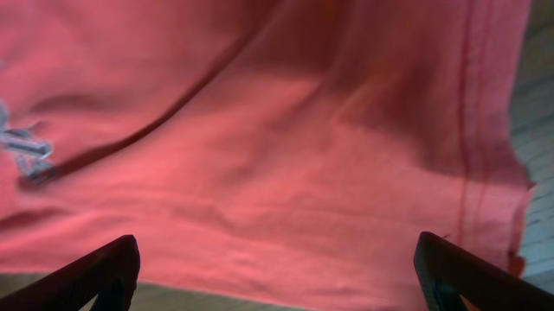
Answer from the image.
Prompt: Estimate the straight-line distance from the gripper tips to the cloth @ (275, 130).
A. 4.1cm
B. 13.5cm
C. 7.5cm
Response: C.

